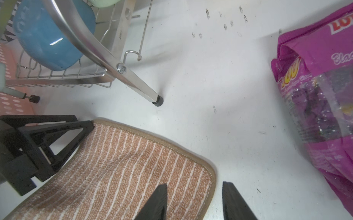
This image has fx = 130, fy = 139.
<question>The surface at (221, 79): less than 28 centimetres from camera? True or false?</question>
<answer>true</answer>
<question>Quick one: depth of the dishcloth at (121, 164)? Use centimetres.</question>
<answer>20.2 centimetres</answer>
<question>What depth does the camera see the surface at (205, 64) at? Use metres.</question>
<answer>0.197 metres</answer>
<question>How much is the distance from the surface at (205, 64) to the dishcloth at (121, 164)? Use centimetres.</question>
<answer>19.5 centimetres</answer>
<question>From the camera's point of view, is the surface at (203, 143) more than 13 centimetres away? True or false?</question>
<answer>true</answer>
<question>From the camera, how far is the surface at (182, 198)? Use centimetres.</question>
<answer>16.4 centimetres</answer>
